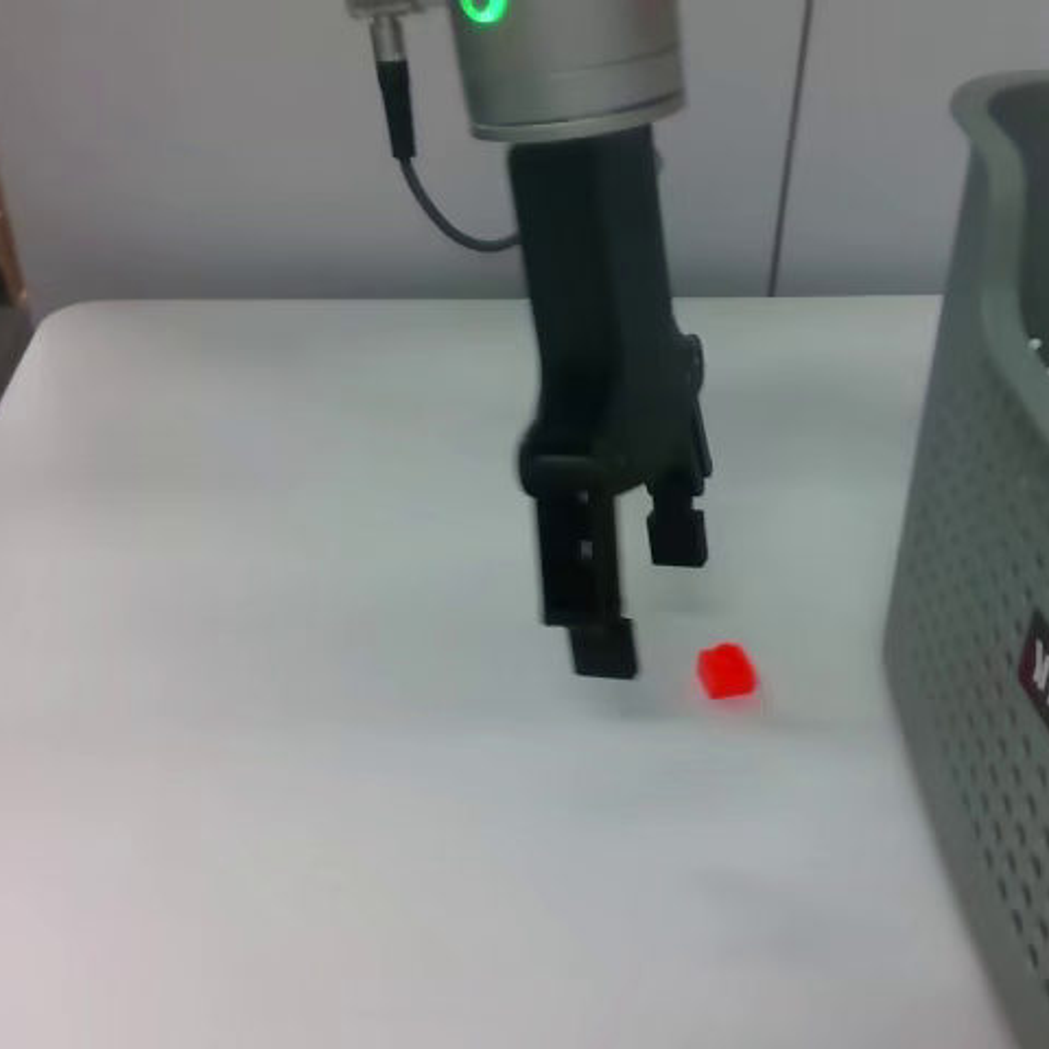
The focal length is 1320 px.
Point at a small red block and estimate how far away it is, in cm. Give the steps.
Position in the image: (724, 667)
Edges: (719, 645), (733, 698)
Size in pixels = sqrt((733 - 719)^2 + (698 - 645)^2) = 55 px
True size ≈ 1.9 cm
Distance from the camera = focal length * true size / size in pixels = 1320 * 1.9 / 55 = 45.6 cm
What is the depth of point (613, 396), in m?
0.353
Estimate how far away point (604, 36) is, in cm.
30.9
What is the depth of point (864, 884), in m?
0.383
